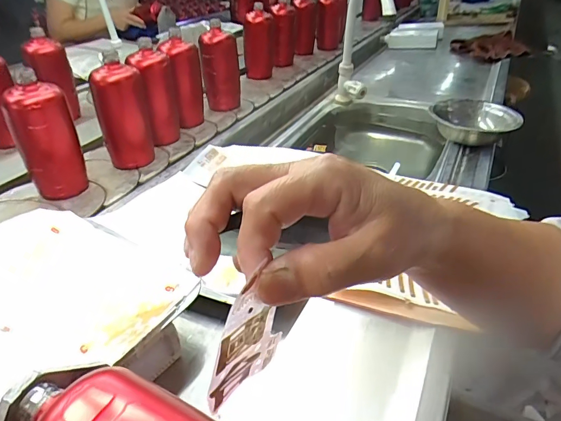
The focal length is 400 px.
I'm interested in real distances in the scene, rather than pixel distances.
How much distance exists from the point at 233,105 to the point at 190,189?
374 mm

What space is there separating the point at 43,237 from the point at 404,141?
2.468ft

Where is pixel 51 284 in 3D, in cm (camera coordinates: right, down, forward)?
(-24.8, 8.0, 43.7)

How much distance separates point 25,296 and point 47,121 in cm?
28.0

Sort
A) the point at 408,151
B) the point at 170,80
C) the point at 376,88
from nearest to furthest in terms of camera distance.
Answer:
1. the point at 170,80
2. the point at 408,151
3. the point at 376,88

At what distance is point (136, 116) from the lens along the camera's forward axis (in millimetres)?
719

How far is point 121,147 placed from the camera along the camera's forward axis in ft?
2.36

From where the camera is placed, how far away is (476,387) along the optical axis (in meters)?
0.91

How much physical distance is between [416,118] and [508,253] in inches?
32.90

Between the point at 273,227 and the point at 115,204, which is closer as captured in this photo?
the point at 273,227

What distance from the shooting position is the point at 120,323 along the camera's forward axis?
376mm

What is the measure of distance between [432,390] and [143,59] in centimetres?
71.5

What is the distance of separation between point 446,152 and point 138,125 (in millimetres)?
558

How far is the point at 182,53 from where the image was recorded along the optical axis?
31.65 inches

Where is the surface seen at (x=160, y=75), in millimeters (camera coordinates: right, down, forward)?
(-225, -254, 759)

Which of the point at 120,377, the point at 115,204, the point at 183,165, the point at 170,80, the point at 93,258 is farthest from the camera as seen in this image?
the point at 170,80

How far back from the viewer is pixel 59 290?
42.9 centimetres

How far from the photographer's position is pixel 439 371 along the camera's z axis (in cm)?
37.2

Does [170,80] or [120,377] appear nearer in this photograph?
[120,377]

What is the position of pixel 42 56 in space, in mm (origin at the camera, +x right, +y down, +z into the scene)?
(-512, -330, 866)

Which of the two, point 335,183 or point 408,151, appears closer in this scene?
point 335,183

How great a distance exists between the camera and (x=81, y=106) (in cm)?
96.6

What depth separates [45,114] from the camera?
1.895ft
